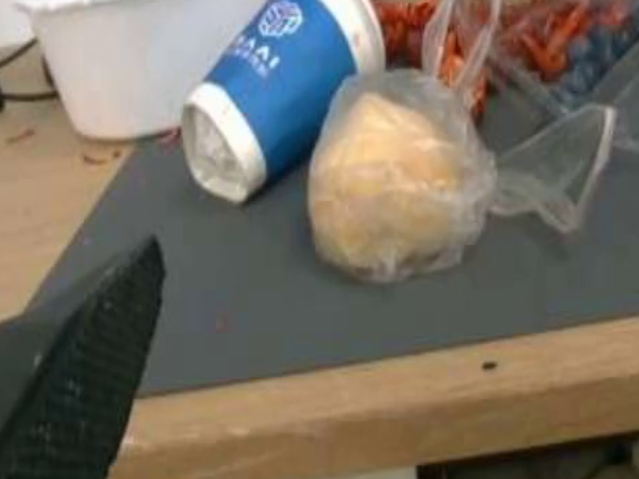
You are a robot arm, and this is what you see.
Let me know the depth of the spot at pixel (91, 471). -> 3.8 in
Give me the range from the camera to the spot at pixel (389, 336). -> 11.3 in
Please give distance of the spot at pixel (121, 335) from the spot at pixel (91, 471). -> 0.6 in
